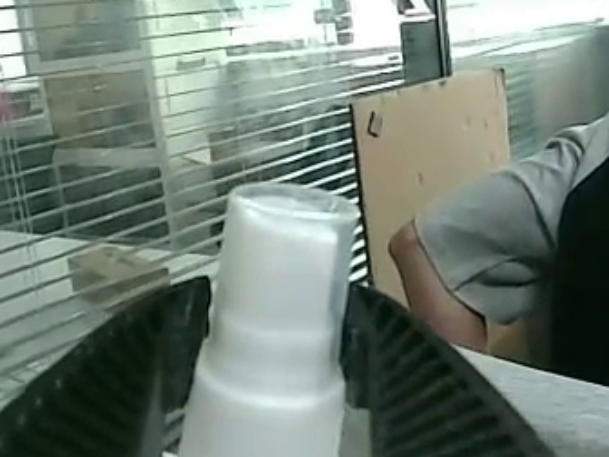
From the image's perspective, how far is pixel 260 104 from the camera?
3.467 feet

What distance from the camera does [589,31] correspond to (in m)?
2.035

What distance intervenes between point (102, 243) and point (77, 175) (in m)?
0.080

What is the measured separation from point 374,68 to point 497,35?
0.500 meters

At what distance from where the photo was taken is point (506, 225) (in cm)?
75.6

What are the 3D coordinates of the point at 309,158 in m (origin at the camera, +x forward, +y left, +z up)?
(1.148, -0.006, 0.099)

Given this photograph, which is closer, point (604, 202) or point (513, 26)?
point (604, 202)

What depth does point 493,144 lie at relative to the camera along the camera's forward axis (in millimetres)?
1488

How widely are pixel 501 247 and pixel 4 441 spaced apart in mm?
711

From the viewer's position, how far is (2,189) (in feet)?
2.522

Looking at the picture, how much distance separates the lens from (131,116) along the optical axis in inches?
34.83

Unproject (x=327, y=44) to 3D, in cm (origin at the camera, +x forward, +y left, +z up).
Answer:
(116.9, -3.3, 26.7)

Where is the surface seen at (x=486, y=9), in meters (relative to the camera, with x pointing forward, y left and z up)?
(1.612, -0.365, 0.437)

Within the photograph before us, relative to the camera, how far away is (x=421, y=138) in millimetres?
1298

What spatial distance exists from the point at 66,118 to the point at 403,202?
1.930 ft

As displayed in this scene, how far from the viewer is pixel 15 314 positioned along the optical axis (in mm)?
798

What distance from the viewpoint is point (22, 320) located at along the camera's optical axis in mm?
806

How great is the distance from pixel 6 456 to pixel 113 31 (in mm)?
834

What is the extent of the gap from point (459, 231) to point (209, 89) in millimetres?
371
